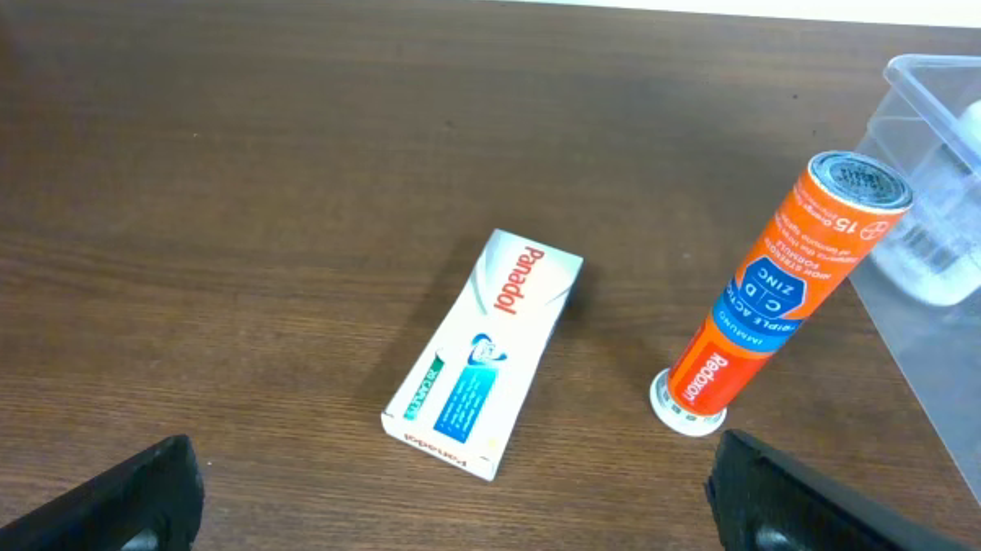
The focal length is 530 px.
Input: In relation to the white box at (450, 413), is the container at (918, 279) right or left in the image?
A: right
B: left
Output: A
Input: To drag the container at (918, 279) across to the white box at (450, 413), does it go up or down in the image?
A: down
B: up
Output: A
